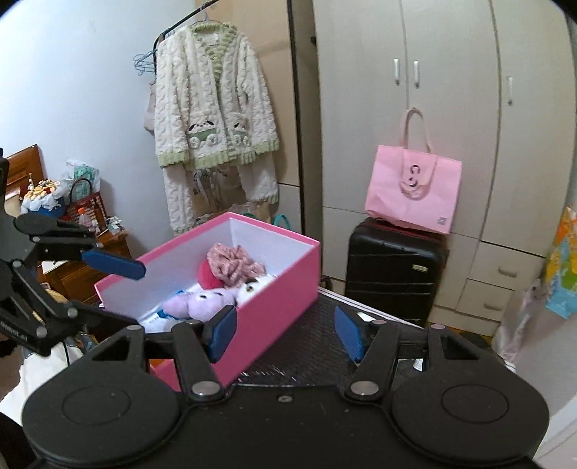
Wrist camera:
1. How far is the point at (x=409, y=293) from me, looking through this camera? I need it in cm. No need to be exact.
Approximately 88 cm
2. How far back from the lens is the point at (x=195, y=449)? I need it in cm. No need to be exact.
Approximately 4 cm
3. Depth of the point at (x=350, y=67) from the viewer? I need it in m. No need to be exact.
Approximately 0.83 m
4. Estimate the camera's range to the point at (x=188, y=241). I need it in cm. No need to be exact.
Approximately 45 cm
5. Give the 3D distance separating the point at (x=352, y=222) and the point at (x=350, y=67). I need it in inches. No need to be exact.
Approximately 26 in
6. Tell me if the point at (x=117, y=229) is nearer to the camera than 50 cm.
No
